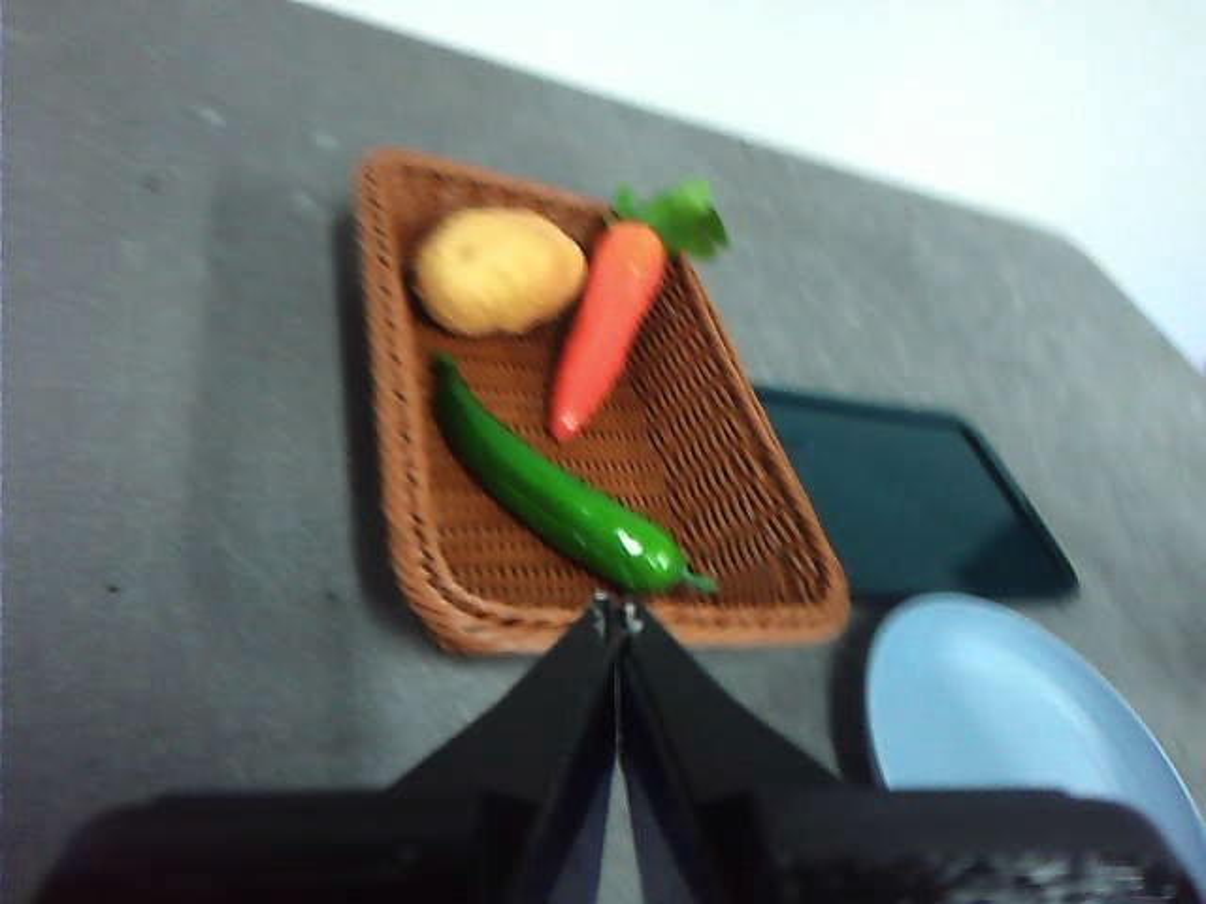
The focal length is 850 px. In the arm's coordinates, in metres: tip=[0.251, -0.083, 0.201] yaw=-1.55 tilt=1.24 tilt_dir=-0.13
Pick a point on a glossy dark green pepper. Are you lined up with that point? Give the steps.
Glossy dark green pepper: pixel (551, 494)
Going straight down, the gripper lands: below the image
Gap right in the image ≈ 0.034 m
Gap up in the image ≈ 0.179 m
Image right, in the arm's axes = (cos(yaw), sin(yaw)) = (cos(-1.55), sin(-1.55)) = (0.021, -1.000)
Image up, in the arm's axes = (-sin(yaw), cos(yaw)) = (1.000, 0.021)
Move = gap right × image right + gap up × image up = 0.034 × (0.021, -1.000) + 0.179 × (1.000, 0.021) = (0.180, -0.030) m
Target = tip + move = (0.251, -0.083) + (0.180, -0.030) = (0.431, -0.113) m
Distance to move = √(0.180² + (-0.030)²) = 0.182 m
Lined up (within 0.02 m)? 0.182 ≥ 0.02, so no
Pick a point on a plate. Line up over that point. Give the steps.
Plate: pixel (999, 724)
Going straight down, the gripper lands: below the image
Gap right in the image ≈ 0.301 m
Gap up in the image ≈ 0.160 m
Image right, in the arm's axes = (cos(yaw), sin(yaw)) = (cos(-1.55), sin(-1.55)) = (0.021, -1.000)
Image up, in the arm's axes = (-sin(yaw), cos(yaw)) = (1.000, 0.021)
Move = gap right × image right + gap up × image up = 0.301 × (0.021, -1.000) + 0.160 × (1.000, 0.021) = (0.166, -0.298) m
Target = tip + move = (0.251, -0.083) + (0.166, -0.298) = (0.417, -0.381) m
Distance to move = √(0.166² + (-0.298)²) = 0.341 m
Lined up to begin with (within 0.02 m)? 0.341 ≥ 0.02, so no
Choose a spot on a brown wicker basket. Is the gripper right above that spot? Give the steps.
Brown wicker basket: pixel (411, 511)
Going straight down, the gripper lands: below the image
Gap right in the image ≈ -0.023 m
Gap up in the image ≈ 0.128 m
Image right, in the arm's axes = (cos(yaw), sin(yaw)) = (cos(-1.55), sin(-1.55)) = (0.021, -1.000)
Image up, in the arm's axes = (-sin(yaw), cos(yaw)) = (1.000, 0.021)
Move = gap right × image right + gap up × image up = -0.023 × (0.021, -1.000) + 0.128 × (1.000, 0.021) = (0.128, 0.026) m
Target = tip + move = (0.251, -0.083) + (0.128, 0.026) = (0.379, -0.057) m
Distance to move = √(0.128² + 0.026²) = 0.131 m
Lined up (within 0.02 m)? 0.131 ≥ 0.02, so no
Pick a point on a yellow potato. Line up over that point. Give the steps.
Yellow potato: pixel (500, 270)
Going straight down, the gripper lands: below the image
Gap right in the image ≈ -0.011 m
Gap up in the image ≈ 0.292 m
Image right, in the arm's axes = (cos(yaw), sin(yaw)) = (cos(-1.55), sin(-1.55)) = (0.021, -1.000)
Image up, in the arm's axes = (-sin(yaw), cos(yaw)) = (1.000, 0.021)
Move = gap right × image right + gap up × image up = -0.011 × (0.021, -1.000) + 0.292 × (1.000, 0.021) = (0.292, 0.017) m
Target = tip + move = (0.251, -0.083) + (0.292, 0.017) = (0.543, -0.066) m
Distance to move = √(0.292² + 0.017²) = 0.292 m
Lined up to begin with (within 0.02 m)? 0.292 ≥ 0.02, so no
